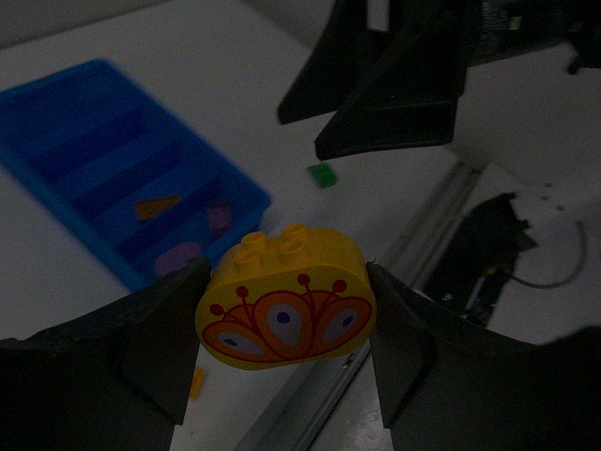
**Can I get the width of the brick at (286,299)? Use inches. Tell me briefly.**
Roughly 2.3 inches.

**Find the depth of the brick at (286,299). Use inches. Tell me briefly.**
It's roughly 4.8 inches from the lens.

